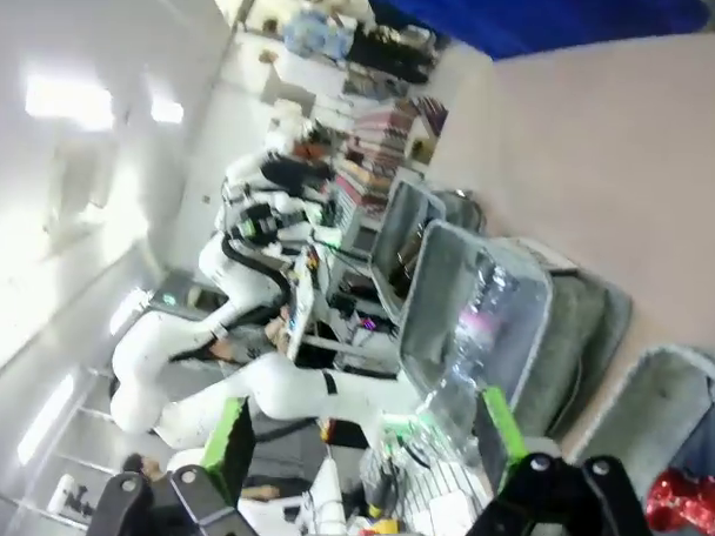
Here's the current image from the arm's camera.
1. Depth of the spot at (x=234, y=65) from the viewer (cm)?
About 499.1 centimetres.
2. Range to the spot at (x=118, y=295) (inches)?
About 155.6 inches.
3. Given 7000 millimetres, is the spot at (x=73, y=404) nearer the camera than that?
Yes.
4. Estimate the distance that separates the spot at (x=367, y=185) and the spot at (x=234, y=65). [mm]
About 3992 millimetres.
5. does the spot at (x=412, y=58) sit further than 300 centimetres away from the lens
Yes.
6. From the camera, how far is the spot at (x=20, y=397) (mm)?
About 2333 millimetres.
